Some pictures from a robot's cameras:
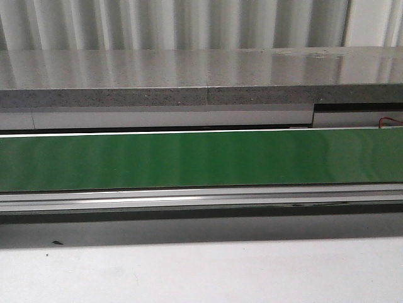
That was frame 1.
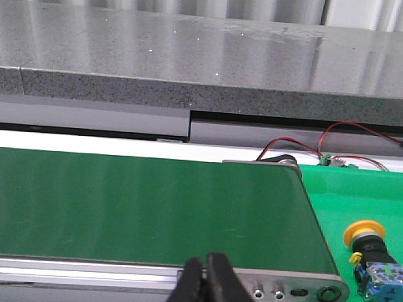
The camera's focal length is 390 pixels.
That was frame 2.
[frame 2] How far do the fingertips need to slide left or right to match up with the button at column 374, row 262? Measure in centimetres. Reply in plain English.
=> The lateral shift required before the jaws line up with the button at column 374, row 262 is 13.9 centimetres to the right.
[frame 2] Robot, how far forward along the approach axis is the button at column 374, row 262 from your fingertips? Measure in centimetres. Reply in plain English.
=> Counting only the direction the gripper points, the button at column 374, row 262 is ahead of the jaw tips by 17.5 centimetres.
